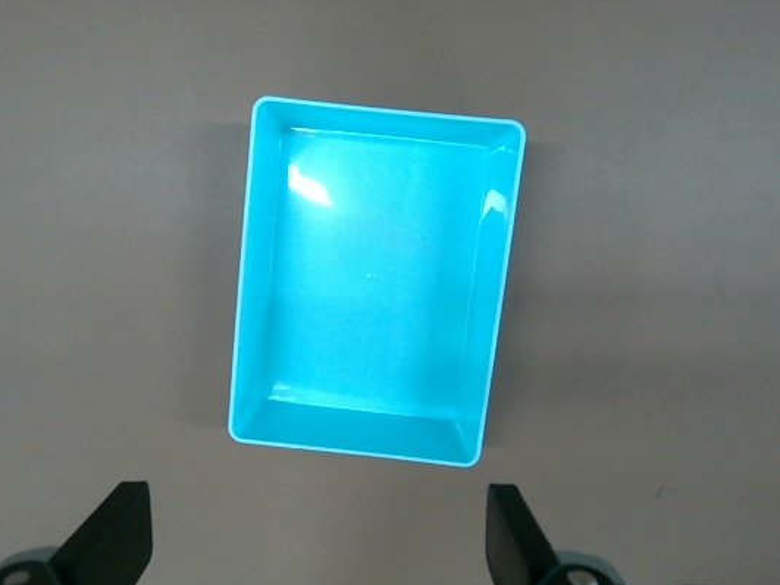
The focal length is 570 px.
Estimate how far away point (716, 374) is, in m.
0.626
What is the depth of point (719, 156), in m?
0.592
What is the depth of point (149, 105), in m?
0.597
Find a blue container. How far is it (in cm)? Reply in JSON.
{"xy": [381, 210], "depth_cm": 60.7}
